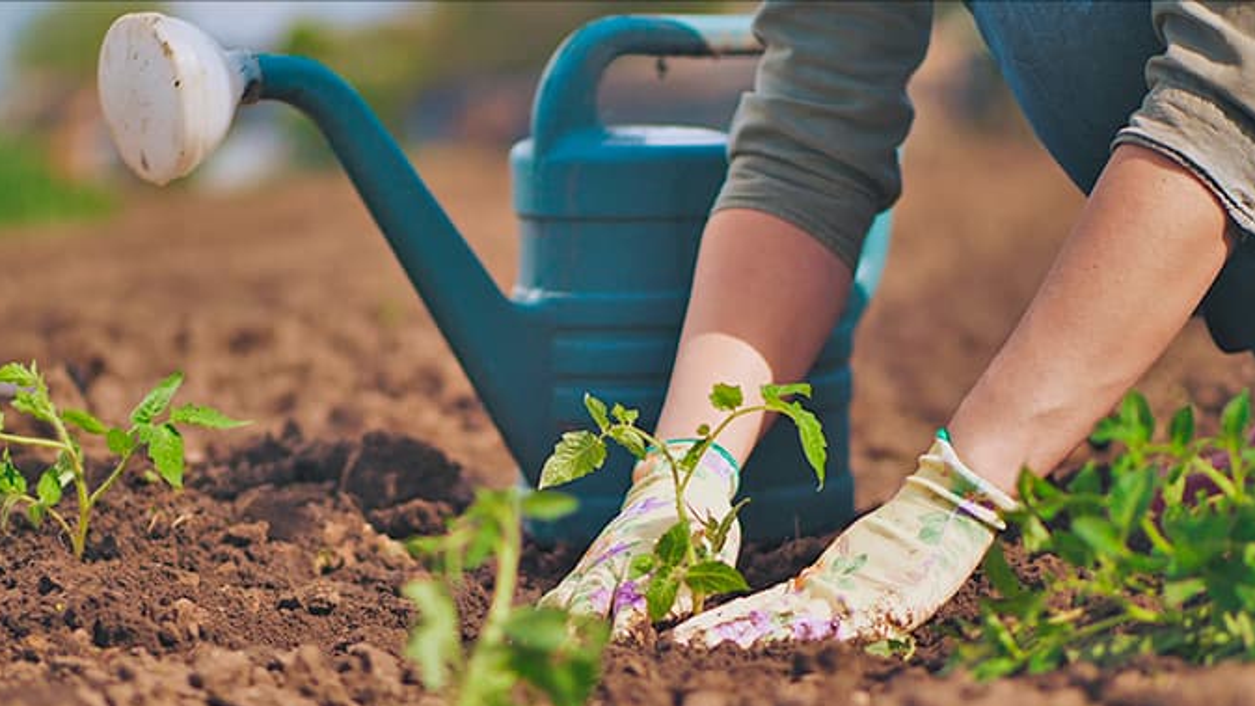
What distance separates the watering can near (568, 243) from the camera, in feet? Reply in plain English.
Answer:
Approximately 5.4 ft.
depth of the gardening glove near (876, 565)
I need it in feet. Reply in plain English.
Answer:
Estimated at 4.5 ft.
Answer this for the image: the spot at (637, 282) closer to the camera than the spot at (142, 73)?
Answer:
no
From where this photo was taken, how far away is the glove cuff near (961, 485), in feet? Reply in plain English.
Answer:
Estimated at 4.5 ft.
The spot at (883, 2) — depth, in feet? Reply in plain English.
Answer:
Maybe 5.1 ft.
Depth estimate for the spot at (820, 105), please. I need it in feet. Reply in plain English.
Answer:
That's 5.1 ft.
